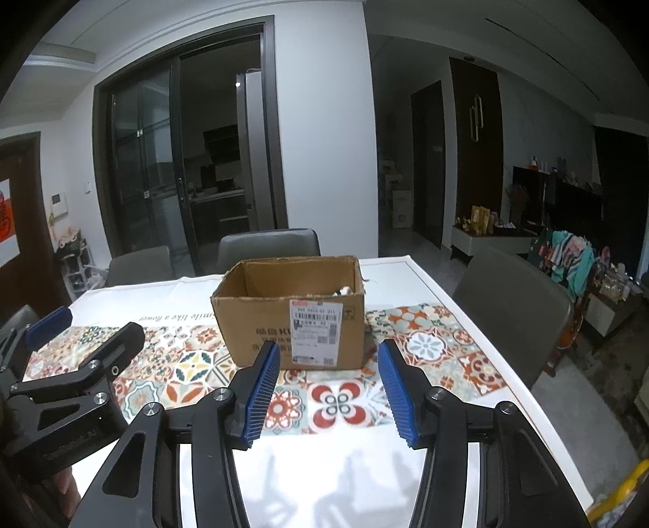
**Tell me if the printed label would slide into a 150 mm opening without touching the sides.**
yes

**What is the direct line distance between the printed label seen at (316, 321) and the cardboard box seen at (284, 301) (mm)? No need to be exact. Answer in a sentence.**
It's about 54 mm.

